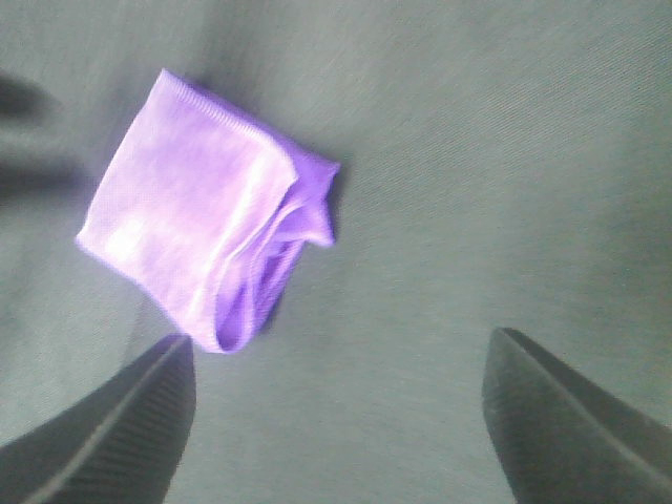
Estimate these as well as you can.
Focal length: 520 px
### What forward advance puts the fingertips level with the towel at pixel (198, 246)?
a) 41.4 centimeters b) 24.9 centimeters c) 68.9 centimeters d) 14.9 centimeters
b

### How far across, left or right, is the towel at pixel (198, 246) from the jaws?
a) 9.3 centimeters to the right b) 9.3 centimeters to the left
b

